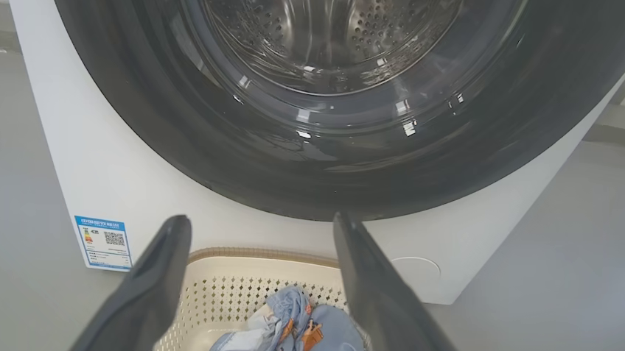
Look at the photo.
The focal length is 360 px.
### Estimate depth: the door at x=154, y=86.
Roughly 31.8 centimetres.

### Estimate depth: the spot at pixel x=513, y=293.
Roughly 68.7 centimetres.

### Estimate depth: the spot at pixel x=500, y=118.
Roughly 36.2 centimetres.

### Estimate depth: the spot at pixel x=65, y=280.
Roughly 50.5 centimetres.

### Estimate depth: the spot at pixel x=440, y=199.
Roughly 40.5 centimetres.

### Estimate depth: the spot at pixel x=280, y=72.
Roughly 38.8 centimetres.

